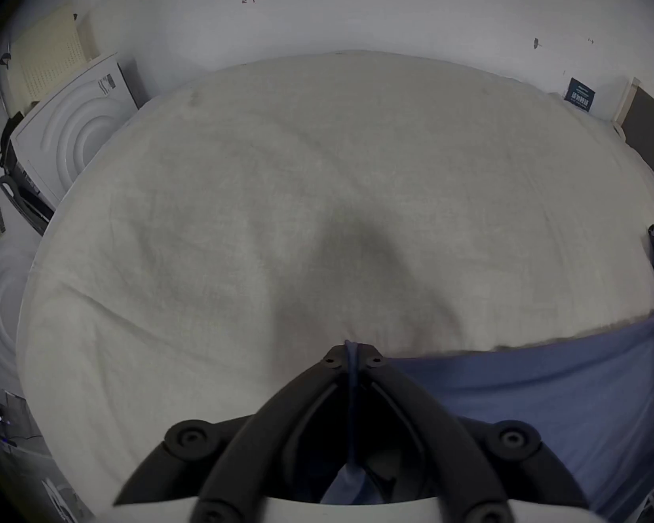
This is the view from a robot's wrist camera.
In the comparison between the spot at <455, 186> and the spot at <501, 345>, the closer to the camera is the spot at <501, 345>.
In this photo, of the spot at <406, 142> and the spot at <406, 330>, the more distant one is the spot at <406, 142>.
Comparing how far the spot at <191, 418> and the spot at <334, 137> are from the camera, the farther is the spot at <334, 137>.
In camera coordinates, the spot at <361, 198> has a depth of 16.0 centimeters.
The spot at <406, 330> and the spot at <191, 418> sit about 14.3 centimeters from each other.
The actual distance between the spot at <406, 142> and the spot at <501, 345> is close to 19.2 centimeters.
